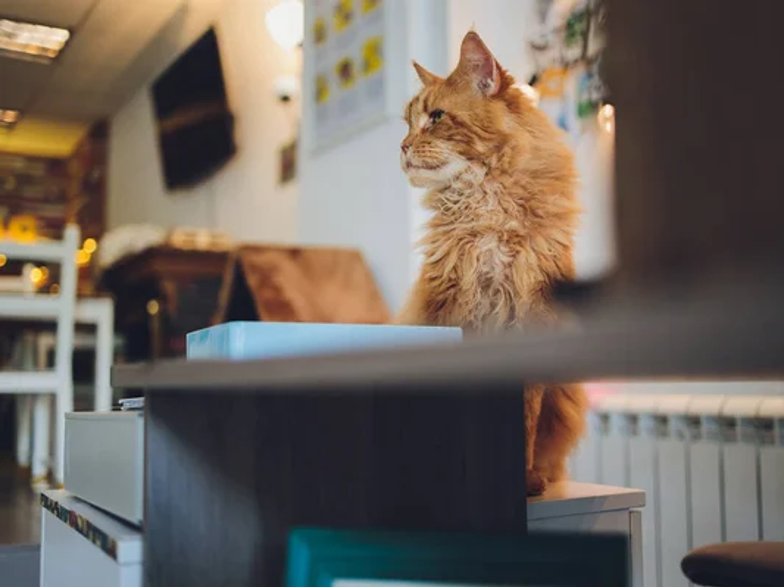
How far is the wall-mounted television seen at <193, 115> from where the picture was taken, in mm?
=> Around 4264 millimetres.
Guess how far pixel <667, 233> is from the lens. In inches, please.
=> About 39.6 inches.
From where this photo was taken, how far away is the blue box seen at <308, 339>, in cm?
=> I'd estimate 131.5 centimetres.
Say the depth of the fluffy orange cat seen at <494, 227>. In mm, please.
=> Its depth is about 1507 millimetres.
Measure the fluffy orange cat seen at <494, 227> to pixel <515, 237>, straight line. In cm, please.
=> That's roughly 2.9 centimetres.
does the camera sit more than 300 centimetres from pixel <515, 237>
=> nope
